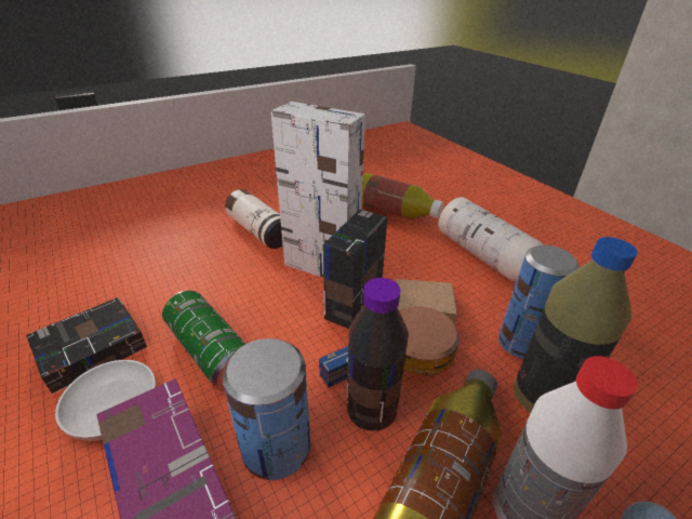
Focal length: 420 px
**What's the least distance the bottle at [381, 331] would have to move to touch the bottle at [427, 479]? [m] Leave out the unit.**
0.031

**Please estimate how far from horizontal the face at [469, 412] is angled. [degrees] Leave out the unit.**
4

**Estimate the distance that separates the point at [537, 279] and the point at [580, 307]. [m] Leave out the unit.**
0.078

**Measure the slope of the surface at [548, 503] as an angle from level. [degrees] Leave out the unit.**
90

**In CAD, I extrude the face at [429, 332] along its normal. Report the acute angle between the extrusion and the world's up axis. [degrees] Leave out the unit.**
0

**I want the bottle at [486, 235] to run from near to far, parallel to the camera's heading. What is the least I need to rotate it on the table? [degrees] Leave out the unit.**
32

